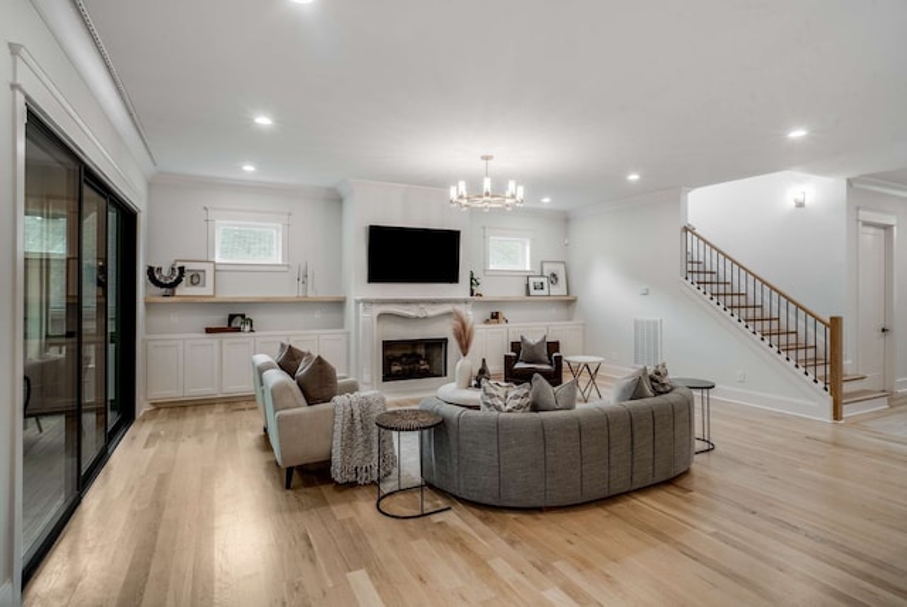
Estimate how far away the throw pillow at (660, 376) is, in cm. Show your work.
Opposite edges: (655, 365), (664, 394)
Real size ≈ 23.6 cm
Apparent size = √((664 - 655)² + (394 - 365)²) = 30 px
Focal length ≈ 490 px
Depth = focal length · real size / apparent size = 490 · 23.6 / 30 = 385.5 cm
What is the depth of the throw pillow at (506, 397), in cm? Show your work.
Opposite edges: (480, 394), (531, 399)
Real size ≈ 34.6 cm
Apparent size = √((531 - 480)² + (399 - 394)²) = 51 px
Depth = focal length · real size / apparent size = 490 · 34.6 / 51 = 332.4 cm
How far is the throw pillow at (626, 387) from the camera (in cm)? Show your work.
Opposite edges: (613, 401), (639, 377)
Real size ≈ 26.5 cm
Apparent size = √((639 - 613)² + (401 - 377)²) = 35 px
Depth = focal length · real size / apparent size = 490 · 26.5 / 35 = 371.0 cm
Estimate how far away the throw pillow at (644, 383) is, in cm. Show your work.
Opposite edges: (642, 366), (642, 398)
Real size ≈ 23.4 cm
Apparent size = 398 - 366 = 32 px
Depth = focal length · real size / apparent size = 490 · 23.4 / 32 = 358.3 cm
